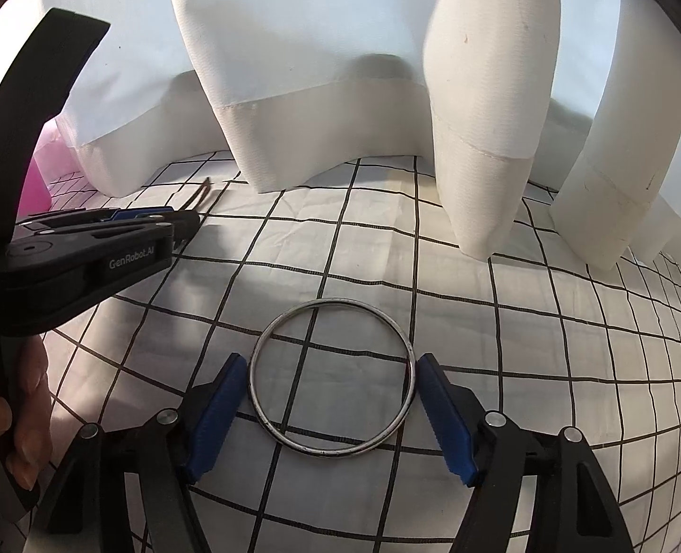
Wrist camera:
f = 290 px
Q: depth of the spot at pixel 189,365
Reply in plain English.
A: The spot at pixel 189,365 has a depth from the camera of 120mm.
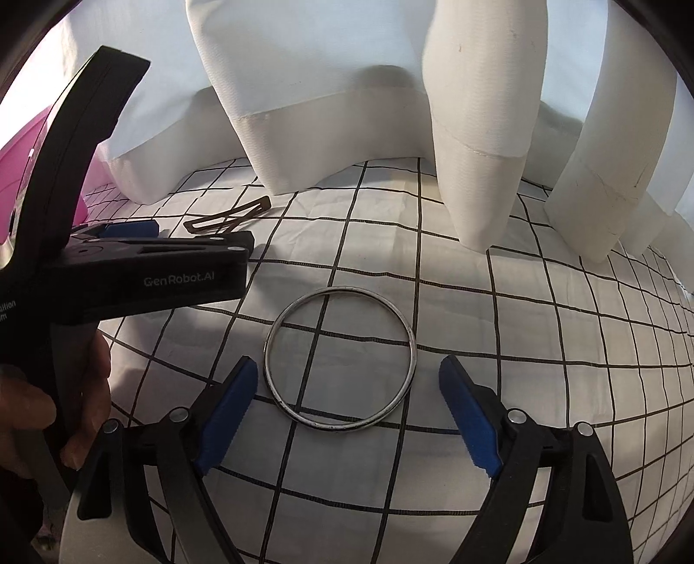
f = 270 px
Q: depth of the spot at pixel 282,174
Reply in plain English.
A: The spot at pixel 282,174 has a depth from the camera of 184mm.
